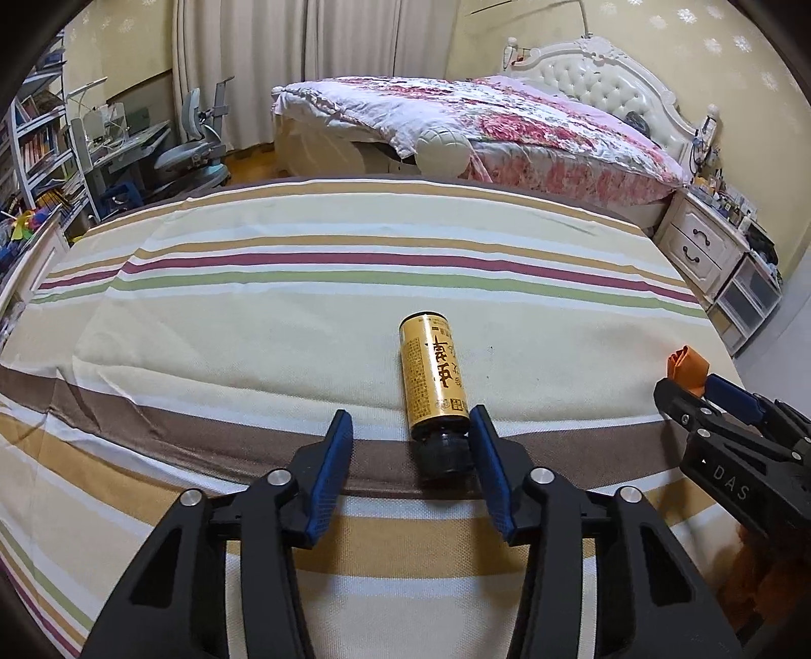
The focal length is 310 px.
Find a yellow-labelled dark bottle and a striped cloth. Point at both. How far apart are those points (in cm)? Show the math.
Yellow-labelled dark bottle: at (432, 378), depth ≈ 11.9 cm
Striped cloth: at (198, 339), depth ≈ 14.5 cm
Difference across the image ≈ 12.7 cm
Depth difference = 14.5 - 11.9 = 2.6 cm
Distance = √(difference across the image² + depth difference²) = √(12.7² + 2.6²) = 13.0 cm
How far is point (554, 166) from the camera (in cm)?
61.0
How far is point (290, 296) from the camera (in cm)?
17.0
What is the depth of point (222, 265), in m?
0.19
